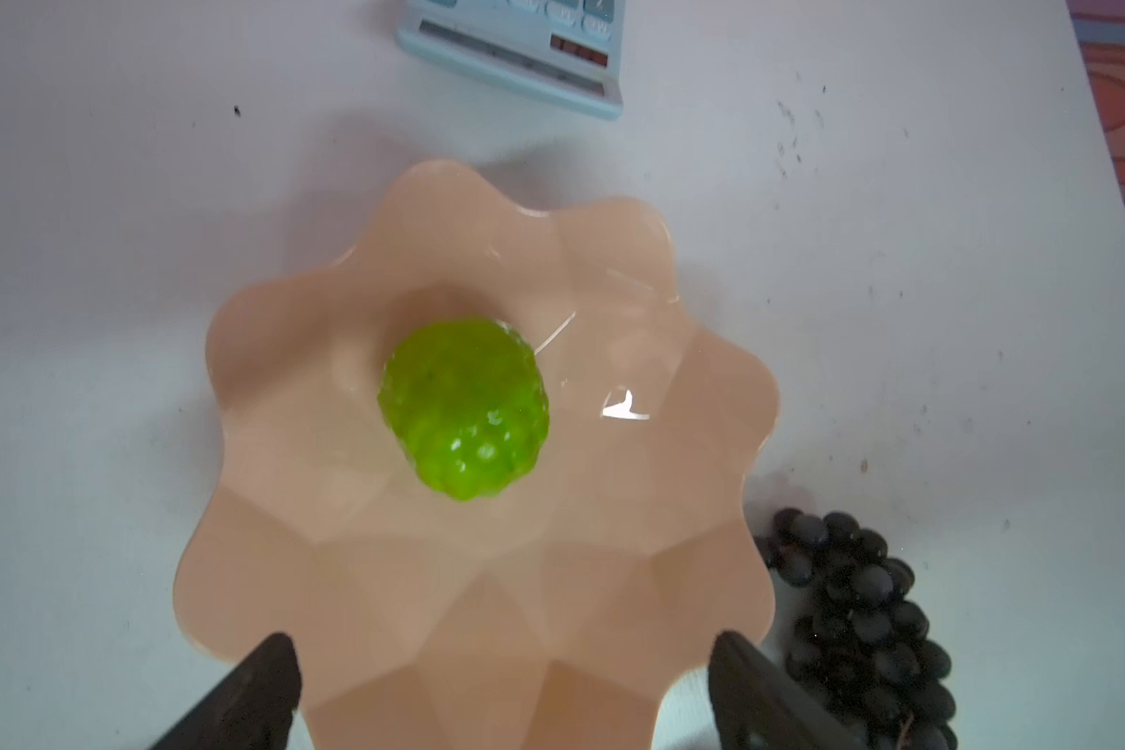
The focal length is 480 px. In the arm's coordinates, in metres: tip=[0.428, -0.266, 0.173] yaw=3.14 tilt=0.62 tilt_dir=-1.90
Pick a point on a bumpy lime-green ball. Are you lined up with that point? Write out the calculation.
Bumpy lime-green ball: pixel (463, 396)
Going straight down, the gripper lands at: (427, 538)
Error right in the image: about 0.008 m
Error up in the image: about 0.060 m
Image right, in the arm's axes = (cos(yaw), sin(yaw)) = (cos(3.14), sin(3.14)) = (-1.000, 0.002)
Image up, in the arm's axes = (-sin(yaw), cos(yaw)) = (-0.002, -1.000)
Move = error right * image right + error up * image up = 0.008 * (-1.000, 0.002) + 0.060 * (-0.002, -1.000) = (-0.008, -0.060) m
Target = tip + move = (0.428, -0.266) + (-0.008, -0.060) = (0.420, -0.326) m
Length of the move = sqrt((-0.008)^2 + (-0.060)^2) = 0.061 m
Lined up (within 0.02 m)? 0.061 >= 0.02, so no
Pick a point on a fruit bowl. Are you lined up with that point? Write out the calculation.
Fruit bowl: pixel (501, 625)
Going straight down, the gripper lands at: (427, 538)
Error right in the image: about 0.036 m
Error up in the image: about -0.040 m
Image right, in the arm's axes = (cos(yaw), sin(yaw)) = (cos(3.14), sin(3.14)) = (-1.000, 0.002)
Image up, in the arm's axes = (-sin(yaw), cos(yaw)) = (-0.002, -1.000)
Move = error right * image right + error up * image up = 0.036 * (-1.000, 0.002) + (-0.040) * (-0.002, -1.000) = (-0.036, 0.040) m
Target = tip + move = (0.428, -0.266) + (-0.036, 0.040) = (0.392, -0.226) m
Length of the move = sqrt((-0.036)^2 + 0.040^2) = 0.054 m
Lined up (within 0.02 m)? 0.054 >= 0.02, so no
